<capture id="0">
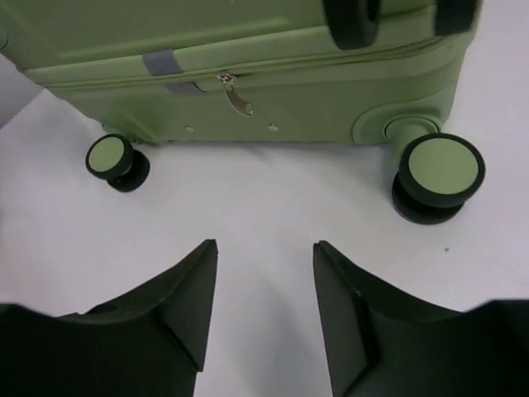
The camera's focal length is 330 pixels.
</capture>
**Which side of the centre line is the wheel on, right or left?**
left

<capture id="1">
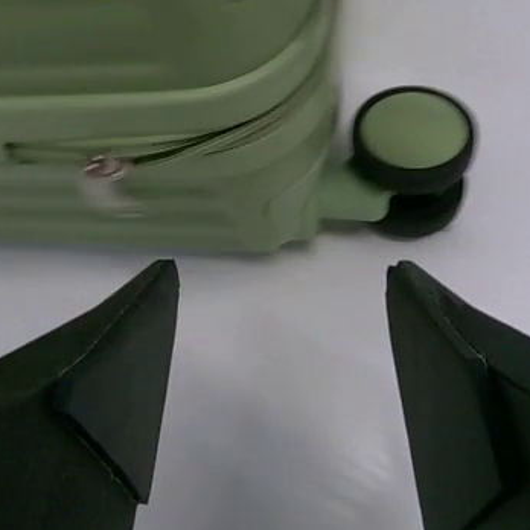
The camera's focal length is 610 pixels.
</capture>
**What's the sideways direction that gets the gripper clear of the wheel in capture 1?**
left

